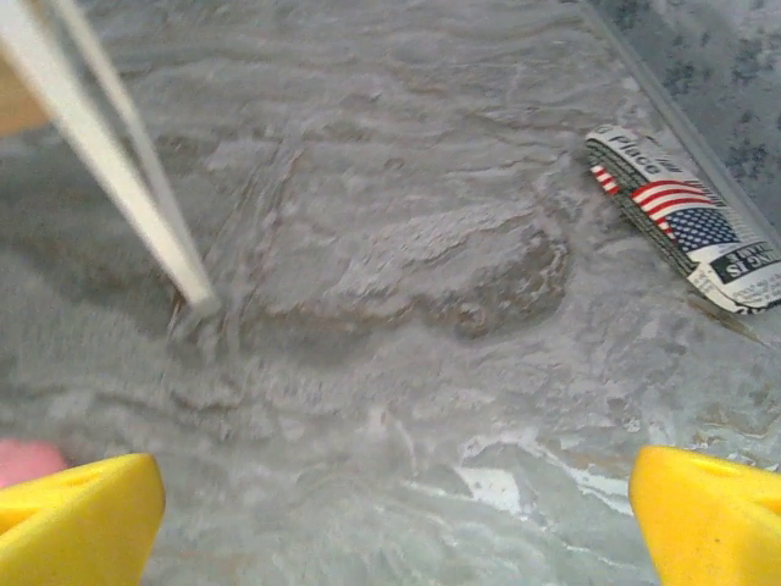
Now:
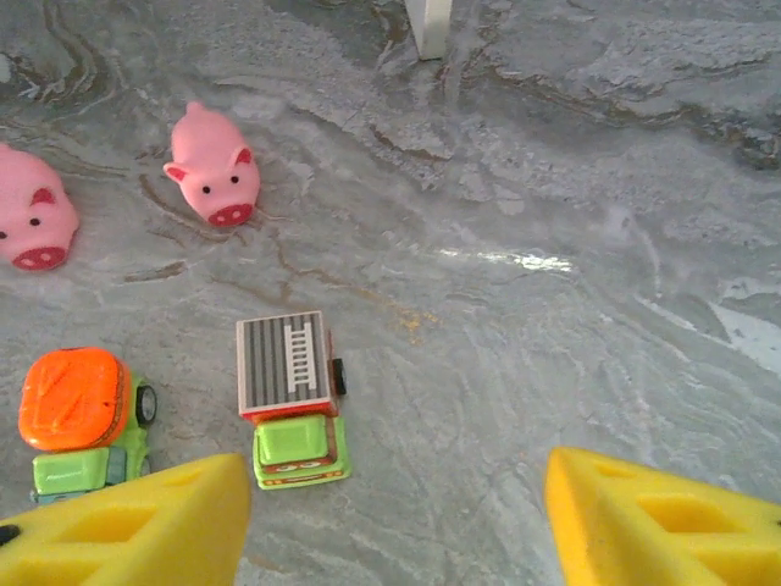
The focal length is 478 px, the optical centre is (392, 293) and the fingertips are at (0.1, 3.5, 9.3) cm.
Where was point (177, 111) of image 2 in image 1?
out of view
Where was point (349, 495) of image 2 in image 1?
out of view
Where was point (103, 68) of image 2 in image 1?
out of view
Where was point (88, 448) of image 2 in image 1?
out of view
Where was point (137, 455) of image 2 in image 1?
out of view
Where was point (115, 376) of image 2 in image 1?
out of view
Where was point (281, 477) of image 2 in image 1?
out of view
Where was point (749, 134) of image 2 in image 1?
[463, 309]
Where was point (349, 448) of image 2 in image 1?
out of view
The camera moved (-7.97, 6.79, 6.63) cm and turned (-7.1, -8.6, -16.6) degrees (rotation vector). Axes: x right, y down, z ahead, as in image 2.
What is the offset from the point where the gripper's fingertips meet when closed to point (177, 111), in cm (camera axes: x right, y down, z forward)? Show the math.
Same point in image 1: out of view, so can't triangulate
Estimated depth ≈ 22.2 cm
Right of the camera = (x − centre x) × depth / focal length = (177 − 392) × 22.2 / 478 = -10.0 cm
Down from the camera = (y − centre y) × depth / focal length = (111 − 293) × 22.2 / 478 = -8.5 cm
From the fingertips = (right, down, depth) − fingertips = (-10.0, -8.5, 22.2) − (0.1, 3.5, 9.3) = (-10.1, -12.0, 12.9) cm
Would the fingertips close on that exact spot? no
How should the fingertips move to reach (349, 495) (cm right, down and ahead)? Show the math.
Same point in image 1: out of view, so can't triangulate
Estimated depth ≈ 15.9 cm
Right of the camera = (x − centre x) × depth / focal length = (349 − 392) × 15.9 / 478 = -1.4 cm
Down from the camera = (y − centre y) × depth / focal length = (495 − 293) × 15.9 / 478 = 6.7 cm
From the fingertips = (right, down, depth) − fingertips = (-1.4, 6.7, 15.9) − (0.1, 3.5, 9.3) = (-1.5, 3.2, 6.6) cm
Would the fingertips close on that exact spot? no
